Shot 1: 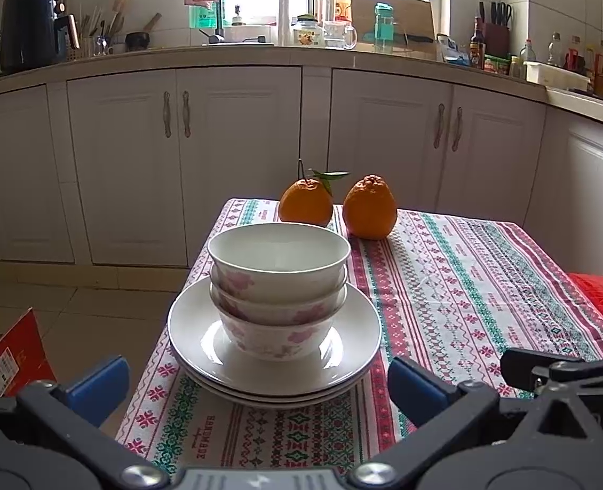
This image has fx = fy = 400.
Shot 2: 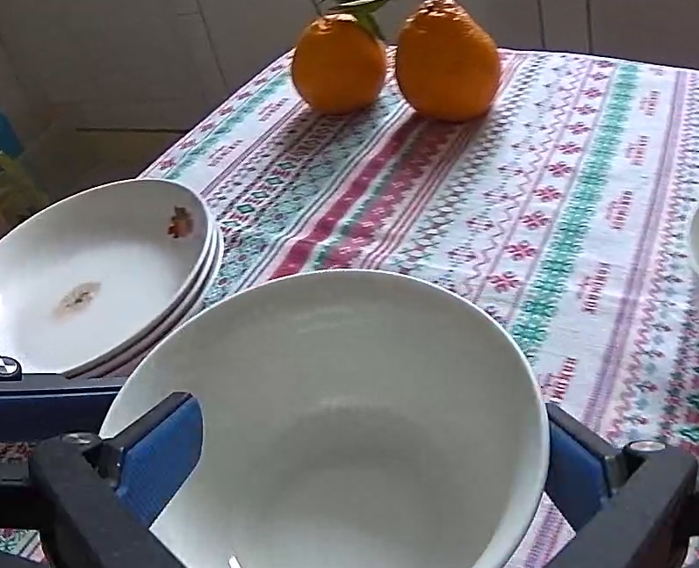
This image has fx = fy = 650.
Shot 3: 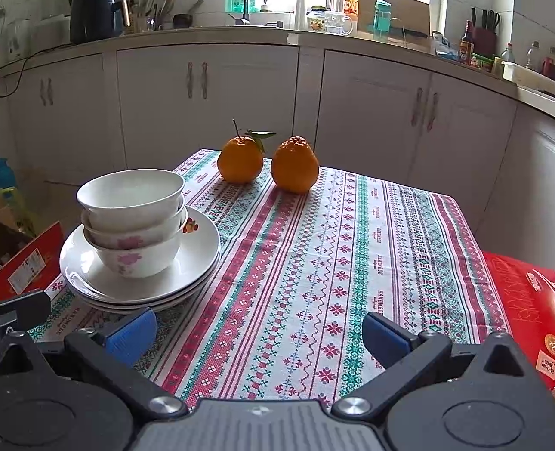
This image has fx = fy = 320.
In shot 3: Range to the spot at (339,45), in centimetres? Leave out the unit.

93.0

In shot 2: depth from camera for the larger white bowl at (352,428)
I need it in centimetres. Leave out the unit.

16.7

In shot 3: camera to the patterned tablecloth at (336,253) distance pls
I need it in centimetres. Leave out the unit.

41.5

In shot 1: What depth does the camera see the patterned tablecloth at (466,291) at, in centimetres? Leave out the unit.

47.9

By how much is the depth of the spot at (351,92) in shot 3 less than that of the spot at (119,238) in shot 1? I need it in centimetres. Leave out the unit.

25.2

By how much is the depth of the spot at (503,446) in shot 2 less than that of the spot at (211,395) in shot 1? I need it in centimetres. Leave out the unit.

17.2

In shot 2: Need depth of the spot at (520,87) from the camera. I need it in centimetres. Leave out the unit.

50.1

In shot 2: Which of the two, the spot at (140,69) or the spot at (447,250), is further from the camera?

spot at (140,69)

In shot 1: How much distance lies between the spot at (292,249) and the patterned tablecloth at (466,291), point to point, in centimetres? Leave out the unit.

26.6

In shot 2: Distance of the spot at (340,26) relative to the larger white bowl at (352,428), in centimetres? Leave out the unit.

39.7

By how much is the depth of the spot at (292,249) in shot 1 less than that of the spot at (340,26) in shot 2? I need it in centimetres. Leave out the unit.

14.2

